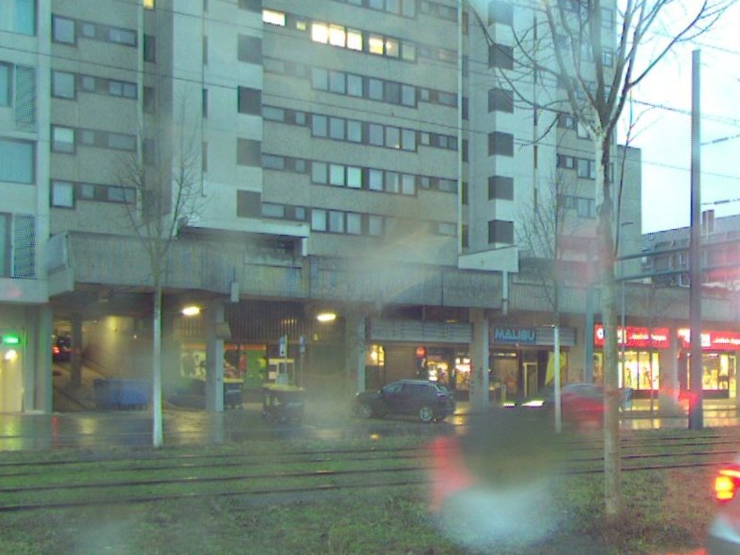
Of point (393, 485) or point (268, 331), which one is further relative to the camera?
point (268, 331)

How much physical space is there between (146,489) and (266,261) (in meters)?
30.5

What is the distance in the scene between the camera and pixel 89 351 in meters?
56.5

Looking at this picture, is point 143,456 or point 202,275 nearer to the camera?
point 143,456

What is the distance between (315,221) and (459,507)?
48566 millimetres

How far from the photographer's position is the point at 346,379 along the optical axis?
145 feet

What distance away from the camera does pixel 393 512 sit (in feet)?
27.4

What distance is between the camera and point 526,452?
46.2 ft

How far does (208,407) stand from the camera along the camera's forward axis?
3949cm

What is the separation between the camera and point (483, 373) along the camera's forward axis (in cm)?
4761

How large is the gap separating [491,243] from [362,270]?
899 inches

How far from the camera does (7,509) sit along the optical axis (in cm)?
791

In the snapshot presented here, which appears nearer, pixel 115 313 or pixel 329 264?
pixel 329 264

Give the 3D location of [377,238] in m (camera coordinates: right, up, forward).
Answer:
(0.40, 2.33, 58.40)

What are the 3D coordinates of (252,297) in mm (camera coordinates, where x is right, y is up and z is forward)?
(-6042, -987, 47115)

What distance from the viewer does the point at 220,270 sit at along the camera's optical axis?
3847cm

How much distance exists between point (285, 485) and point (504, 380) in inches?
1796

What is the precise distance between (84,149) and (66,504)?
4374 cm

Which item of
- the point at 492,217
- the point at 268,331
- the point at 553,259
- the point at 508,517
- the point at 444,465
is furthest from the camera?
the point at 492,217

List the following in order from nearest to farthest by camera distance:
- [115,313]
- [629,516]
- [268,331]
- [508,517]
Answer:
1. [629,516]
2. [508,517]
3. [268,331]
4. [115,313]

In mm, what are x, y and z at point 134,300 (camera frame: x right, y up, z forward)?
(-11860, -1149, 46273)

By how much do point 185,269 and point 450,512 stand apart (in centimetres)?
2884

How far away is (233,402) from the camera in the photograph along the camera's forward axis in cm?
4012
